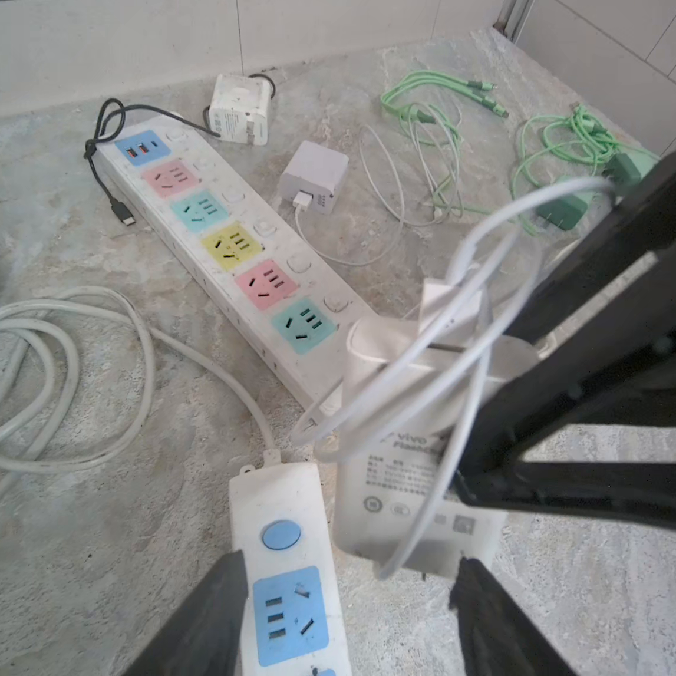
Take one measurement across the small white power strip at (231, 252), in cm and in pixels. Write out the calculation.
Real size ≈ 8.1 cm
Edges: (197, 281), (277, 214)
Apparent size = sqrt((277 - 197)^2 + (281 - 214)^2) = 104 px
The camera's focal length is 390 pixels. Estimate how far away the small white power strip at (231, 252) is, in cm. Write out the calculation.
Distance from the camera = focal length * real size / apparent size = 390 * 8.1 / 104 = 30.4 cm
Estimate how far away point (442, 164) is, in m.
0.439
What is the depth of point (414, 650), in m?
0.223
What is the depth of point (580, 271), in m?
0.098
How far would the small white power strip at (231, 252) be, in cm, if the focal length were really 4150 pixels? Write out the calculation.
Distance from the camera = focal length * real size / apparent size = 4150 * 8.1 / 104 = 323.2 cm
